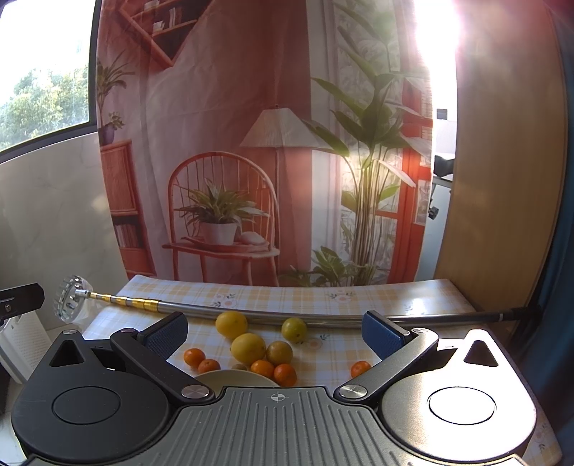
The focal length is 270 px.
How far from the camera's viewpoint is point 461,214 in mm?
583

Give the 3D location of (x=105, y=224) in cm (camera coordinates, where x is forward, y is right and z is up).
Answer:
(119.0, -88.2, 13.2)

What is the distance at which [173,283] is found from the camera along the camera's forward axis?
0.71m

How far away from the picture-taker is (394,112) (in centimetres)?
66.6

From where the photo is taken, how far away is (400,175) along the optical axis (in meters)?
0.74

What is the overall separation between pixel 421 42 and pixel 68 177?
5.127 ft

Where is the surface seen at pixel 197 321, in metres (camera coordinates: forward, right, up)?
(0.556, -0.170, -0.154)

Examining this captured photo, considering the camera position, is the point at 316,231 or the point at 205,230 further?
the point at 205,230

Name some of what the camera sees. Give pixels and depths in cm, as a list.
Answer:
- table [413, 298]: 59.5 cm
- metal rod [323, 317]: 51.7 cm
- pale bowl [237, 377]: 39.7 cm
- printed backdrop [251, 143]: 79.3 cm

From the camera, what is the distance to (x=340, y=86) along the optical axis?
0.67 metres

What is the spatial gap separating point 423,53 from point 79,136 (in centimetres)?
146.7

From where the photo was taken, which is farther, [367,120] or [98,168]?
[98,168]

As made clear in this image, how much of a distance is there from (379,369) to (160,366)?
0.206 ft

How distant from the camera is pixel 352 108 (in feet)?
2.26

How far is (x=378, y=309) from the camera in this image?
56.8cm

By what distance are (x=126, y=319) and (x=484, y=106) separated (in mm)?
992

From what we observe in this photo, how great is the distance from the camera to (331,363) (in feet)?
1.44

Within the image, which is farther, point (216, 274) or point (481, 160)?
point (216, 274)
